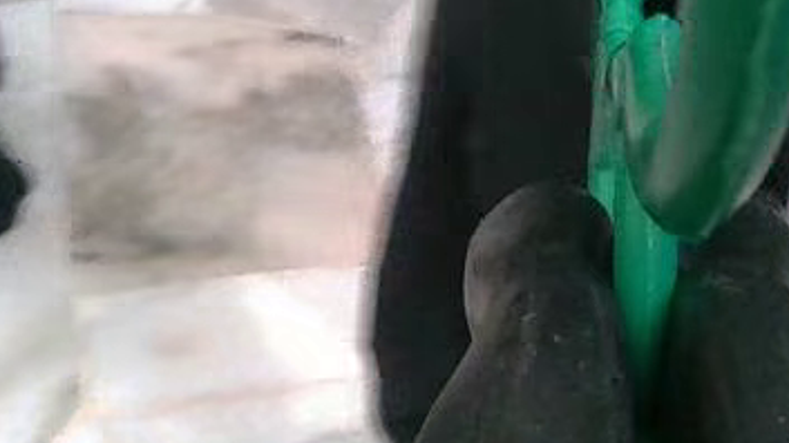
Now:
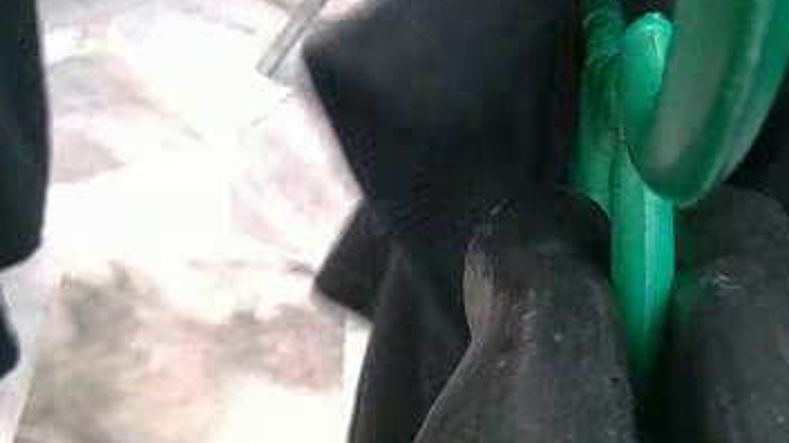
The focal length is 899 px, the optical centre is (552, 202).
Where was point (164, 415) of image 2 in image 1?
[205, 203]
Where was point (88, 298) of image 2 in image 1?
[96, 109]
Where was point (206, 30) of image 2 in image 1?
out of view
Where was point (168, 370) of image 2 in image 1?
[196, 161]
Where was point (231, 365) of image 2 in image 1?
[255, 144]
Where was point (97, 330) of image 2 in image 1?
[115, 137]
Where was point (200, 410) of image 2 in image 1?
[238, 192]
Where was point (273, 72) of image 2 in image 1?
out of view
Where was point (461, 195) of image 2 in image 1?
moved
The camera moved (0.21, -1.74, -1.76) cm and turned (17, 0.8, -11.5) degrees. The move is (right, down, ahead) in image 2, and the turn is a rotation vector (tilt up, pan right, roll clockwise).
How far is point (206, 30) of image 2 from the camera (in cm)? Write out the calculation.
In image 1: out of view, so can't triangulate
Estimated depth ≈ 122.8 cm
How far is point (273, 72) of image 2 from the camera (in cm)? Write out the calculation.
In image 1: out of view, so can't triangulate
Estimated depth ≈ 119.6 cm
